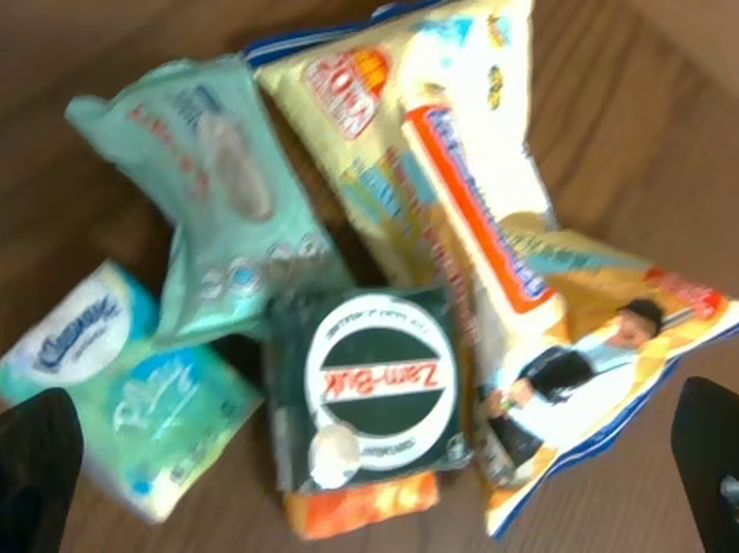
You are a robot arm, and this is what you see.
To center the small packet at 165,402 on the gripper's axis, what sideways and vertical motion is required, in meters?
0.068 meters left, then 0.061 meters down.
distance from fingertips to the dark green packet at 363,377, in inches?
3.8 inches.
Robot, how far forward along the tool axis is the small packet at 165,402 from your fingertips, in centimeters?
7.9 centimeters.
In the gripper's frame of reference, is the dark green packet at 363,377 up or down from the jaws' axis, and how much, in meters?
0.052 meters down.
